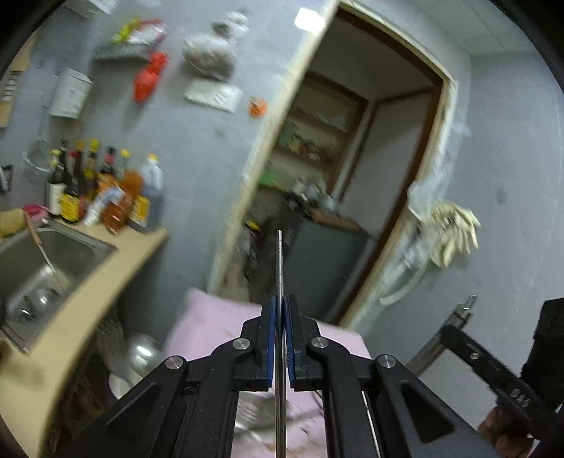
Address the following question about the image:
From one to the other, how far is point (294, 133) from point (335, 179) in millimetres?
577

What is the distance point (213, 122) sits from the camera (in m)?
0.601

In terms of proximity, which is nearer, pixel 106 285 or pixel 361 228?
pixel 106 285

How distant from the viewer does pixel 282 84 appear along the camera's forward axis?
0.581m

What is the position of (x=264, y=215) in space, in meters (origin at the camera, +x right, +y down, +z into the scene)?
(-0.133, -0.284, 2.071)

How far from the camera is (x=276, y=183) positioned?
1948 millimetres

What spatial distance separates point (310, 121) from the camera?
1.795m

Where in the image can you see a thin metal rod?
[279,261]

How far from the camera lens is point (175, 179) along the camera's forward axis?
65.6 cm

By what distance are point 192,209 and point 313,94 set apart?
177.1cm

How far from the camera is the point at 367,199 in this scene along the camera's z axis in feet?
4.868

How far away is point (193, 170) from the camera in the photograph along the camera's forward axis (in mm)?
657

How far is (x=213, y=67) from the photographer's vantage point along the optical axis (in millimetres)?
469

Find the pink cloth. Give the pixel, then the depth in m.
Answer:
[212,317], 0.424 m

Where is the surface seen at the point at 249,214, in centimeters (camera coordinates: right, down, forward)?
(-28.1, -29.6, 205.2)

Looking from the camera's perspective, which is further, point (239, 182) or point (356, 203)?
point (356, 203)

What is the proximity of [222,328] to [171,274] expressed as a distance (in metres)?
0.494

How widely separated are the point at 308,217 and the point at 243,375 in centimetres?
119.8

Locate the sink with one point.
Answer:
(53, 254)

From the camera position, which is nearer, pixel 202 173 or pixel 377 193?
pixel 202 173
